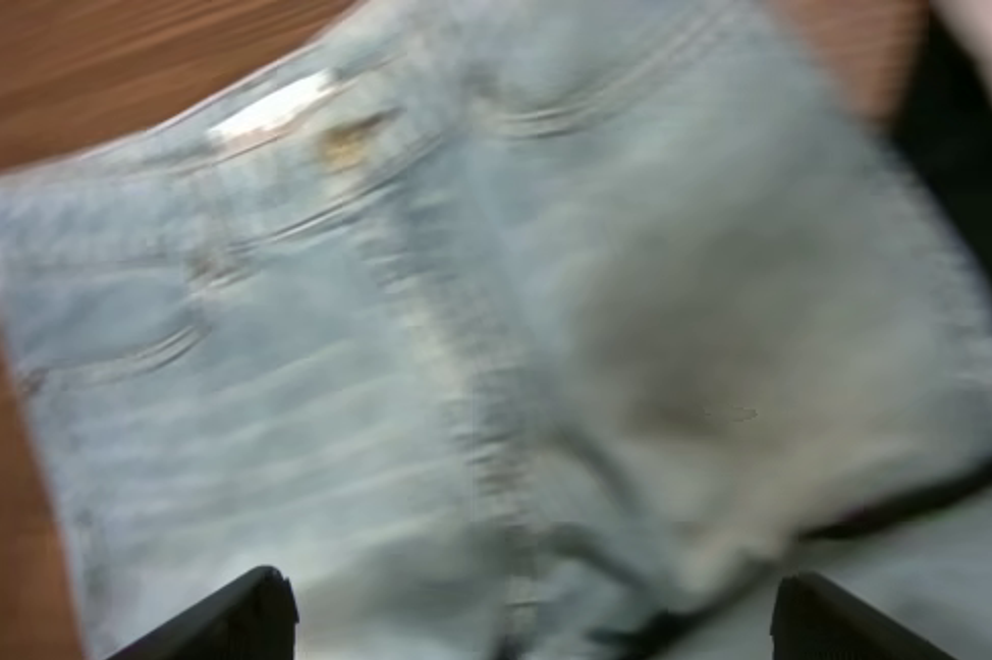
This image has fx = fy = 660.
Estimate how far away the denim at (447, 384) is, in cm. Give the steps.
Actual span ≈ 44.5 cm
Edges: (53, 507), (946, 230)
Span in pixels = √((946 − 53)² + (507 − 230)²) = 935 px
Depth = focal length × actual span / span in pixels = 660 × 44.5 / 935 = 31.4 cm
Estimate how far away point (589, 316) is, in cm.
27.8
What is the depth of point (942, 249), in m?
0.244
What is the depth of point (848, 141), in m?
0.246
